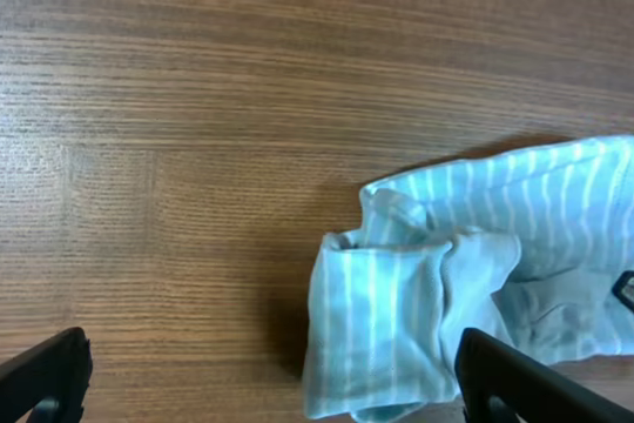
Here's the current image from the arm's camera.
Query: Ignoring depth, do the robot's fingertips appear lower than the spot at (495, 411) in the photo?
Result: No.
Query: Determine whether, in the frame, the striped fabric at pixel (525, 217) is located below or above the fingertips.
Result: Above.
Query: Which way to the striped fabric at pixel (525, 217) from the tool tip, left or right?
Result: Right.
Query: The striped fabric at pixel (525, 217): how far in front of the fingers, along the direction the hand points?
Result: 10.7 centimetres.
